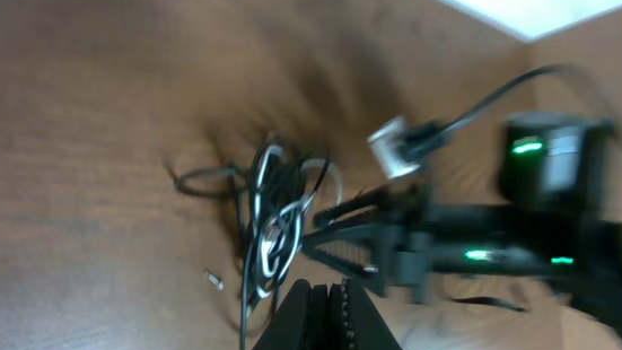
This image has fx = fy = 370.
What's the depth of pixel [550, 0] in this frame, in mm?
about 679 millimetres
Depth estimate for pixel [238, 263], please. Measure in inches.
about 14.5 inches
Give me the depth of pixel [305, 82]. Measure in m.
about 0.442 metres
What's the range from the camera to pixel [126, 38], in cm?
about 32.7 centimetres
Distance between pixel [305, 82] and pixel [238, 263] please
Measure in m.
about 0.221 metres
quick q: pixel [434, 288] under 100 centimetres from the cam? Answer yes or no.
yes
